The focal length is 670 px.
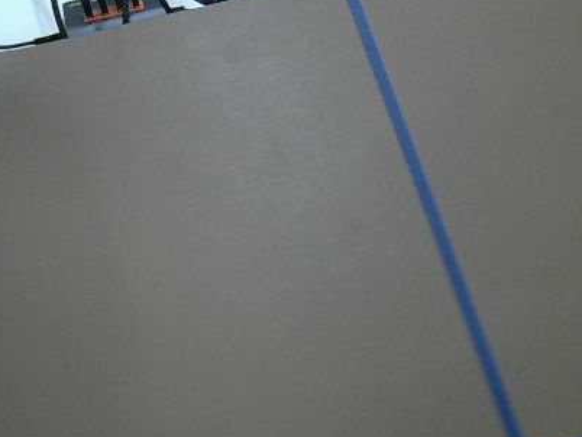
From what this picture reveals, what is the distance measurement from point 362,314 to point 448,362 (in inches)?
2.58

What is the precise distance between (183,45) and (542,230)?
308mm

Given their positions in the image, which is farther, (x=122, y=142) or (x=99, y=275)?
(x=122, y=142)

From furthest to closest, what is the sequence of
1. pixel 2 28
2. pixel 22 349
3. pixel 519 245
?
pixel 2 28, pixel 519 245, pixel 22 349

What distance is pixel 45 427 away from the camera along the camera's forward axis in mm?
423

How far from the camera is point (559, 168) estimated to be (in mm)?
520

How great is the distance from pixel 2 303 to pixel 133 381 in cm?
10.9

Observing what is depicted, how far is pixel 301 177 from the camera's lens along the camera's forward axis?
0.50 meters

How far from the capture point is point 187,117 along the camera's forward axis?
51.5 centimetres

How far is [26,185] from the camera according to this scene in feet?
1.59

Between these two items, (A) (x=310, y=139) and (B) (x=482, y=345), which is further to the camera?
(A) (x=310, y=139)

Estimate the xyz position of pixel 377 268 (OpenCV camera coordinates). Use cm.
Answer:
(6.1, 3.6, 48.0)

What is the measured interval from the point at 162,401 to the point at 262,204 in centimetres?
15.8

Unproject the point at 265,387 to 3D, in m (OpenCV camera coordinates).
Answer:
(-0.017, 0.113, 0.443)

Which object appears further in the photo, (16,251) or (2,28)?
(2,28)

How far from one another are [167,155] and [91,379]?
0.570 feet

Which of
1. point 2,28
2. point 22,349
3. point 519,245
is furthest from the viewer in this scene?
point 2,28

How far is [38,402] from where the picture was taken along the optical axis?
0.43 m

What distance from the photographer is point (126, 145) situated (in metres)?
0.50

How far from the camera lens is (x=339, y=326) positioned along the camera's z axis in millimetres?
462

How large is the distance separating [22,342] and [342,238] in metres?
0.23

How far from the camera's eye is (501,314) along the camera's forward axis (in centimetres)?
47.4

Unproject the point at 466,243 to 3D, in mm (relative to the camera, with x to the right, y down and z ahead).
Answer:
(126, 19, 492)
